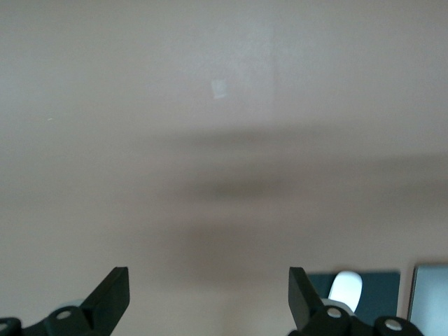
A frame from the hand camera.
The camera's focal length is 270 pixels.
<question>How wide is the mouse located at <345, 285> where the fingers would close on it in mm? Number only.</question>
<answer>62</answer>
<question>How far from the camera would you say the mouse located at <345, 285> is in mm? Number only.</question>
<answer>548</answer>
